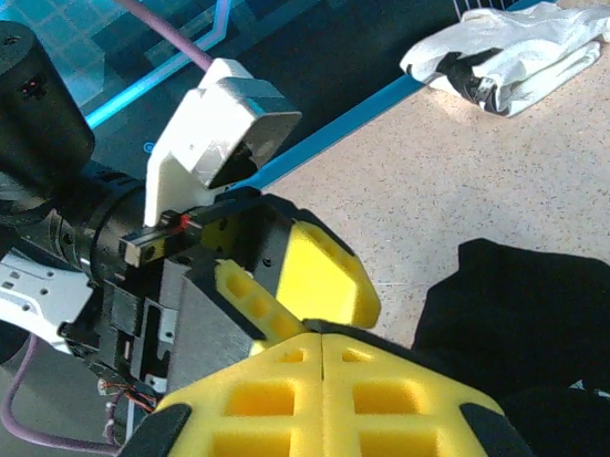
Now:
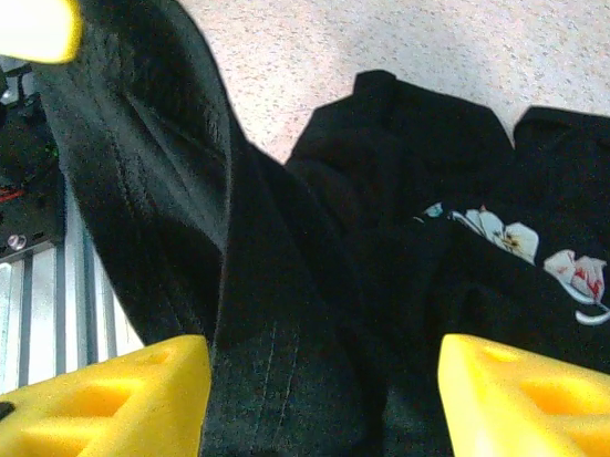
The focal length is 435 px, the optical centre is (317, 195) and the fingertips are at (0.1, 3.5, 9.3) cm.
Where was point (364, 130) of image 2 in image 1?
[482, 311]
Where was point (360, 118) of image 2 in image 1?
[474, 300]
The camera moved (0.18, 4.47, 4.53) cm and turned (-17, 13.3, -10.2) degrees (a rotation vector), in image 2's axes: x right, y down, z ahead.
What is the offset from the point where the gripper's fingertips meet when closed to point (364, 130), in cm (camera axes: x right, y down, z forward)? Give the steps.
Same point in image 1: (482, 311)
Lens distortion: small
Corrected for the turn = (482, 311) rotated by (17, -13.3, 10.2) degrees = (360, 193)
Shift in y = 193 - 130 = 63 px
Pixels from centre = 193 - 195 = -2 px
Depth = (focal length * move down - pixels from centre * move ahead) / shift = (435 * 4.47 - (-2) * 4.53) / 63 = (1944.45 - (-9.06)) / 63 = 1953.51 / 63 = 31.0 cm
Right of the camera = (x - centre x) * depth / focal length = (364 - 317) * 31.0 / 435 = 3.3 cm
Down from the camera = (y - centre y) * depth / focal length = (130 - 195) * 31.0 / 435 = -4.6 cm
Offset = (right, down, depth) - fingertips = (3.3, -4.6, 31.0) - (0.1, 3.5, 9.3) = (3.2, -8.1, 21.7) cm
Is that point where the fingertips would close? no
